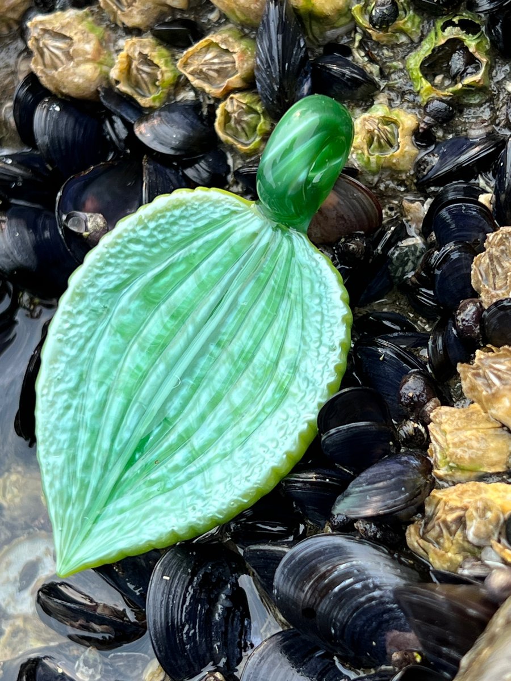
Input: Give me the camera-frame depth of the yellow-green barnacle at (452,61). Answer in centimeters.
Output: The range from the camera to the yellow-green barnacle at (452,61) is 12.0 centimeters.
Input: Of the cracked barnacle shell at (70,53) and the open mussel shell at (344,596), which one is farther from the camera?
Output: Of the open mussel shell at (344,596) and the cracked barnacle shell at (70,53), the camera is farther from the cracked barnacle shell.
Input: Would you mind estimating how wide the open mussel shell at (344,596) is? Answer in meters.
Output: Measured across, the open mussel shell at (344,596) comes to 0.012 meters.
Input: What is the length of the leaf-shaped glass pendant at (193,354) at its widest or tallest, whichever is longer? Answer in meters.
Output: The overall length of the leaf-shaped glass pendant at (193,354) works out to 0.063 meters.
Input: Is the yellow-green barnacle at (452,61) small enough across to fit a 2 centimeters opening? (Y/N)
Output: Y
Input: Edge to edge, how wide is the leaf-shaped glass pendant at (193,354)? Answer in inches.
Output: The estimated width of the leaf-shaped glass pendant at (193,354) is 1.3 inches.
